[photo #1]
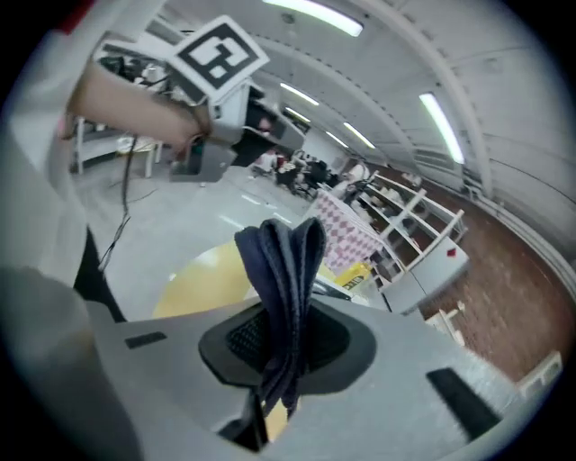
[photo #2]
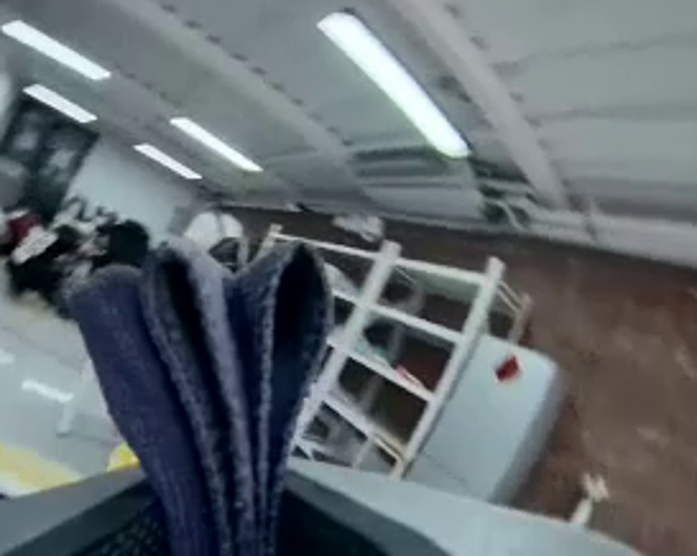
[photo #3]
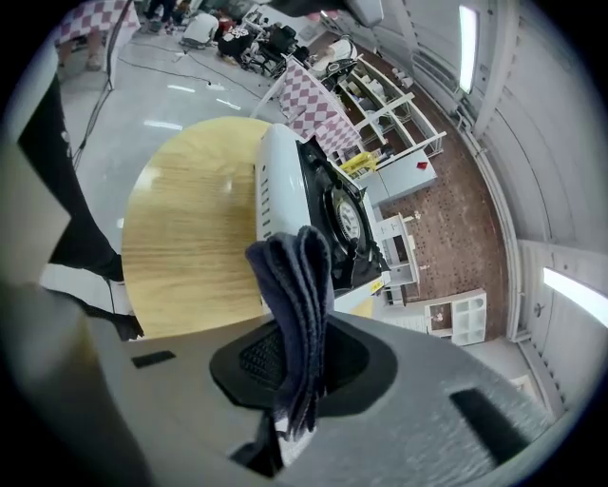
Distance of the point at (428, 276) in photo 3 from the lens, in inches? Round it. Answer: 89
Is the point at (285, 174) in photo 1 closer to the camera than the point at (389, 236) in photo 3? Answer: no
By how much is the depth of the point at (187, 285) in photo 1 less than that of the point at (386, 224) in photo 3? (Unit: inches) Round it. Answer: 82
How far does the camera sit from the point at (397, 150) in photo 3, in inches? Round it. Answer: 93
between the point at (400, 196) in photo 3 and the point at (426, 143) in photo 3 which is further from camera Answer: point at (400, 196) in photo 3
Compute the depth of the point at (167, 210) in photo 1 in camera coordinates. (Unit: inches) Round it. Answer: 43
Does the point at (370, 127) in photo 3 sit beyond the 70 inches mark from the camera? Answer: yes
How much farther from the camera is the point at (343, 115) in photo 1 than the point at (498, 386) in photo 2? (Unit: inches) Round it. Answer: 48
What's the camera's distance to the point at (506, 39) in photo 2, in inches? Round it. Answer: 80
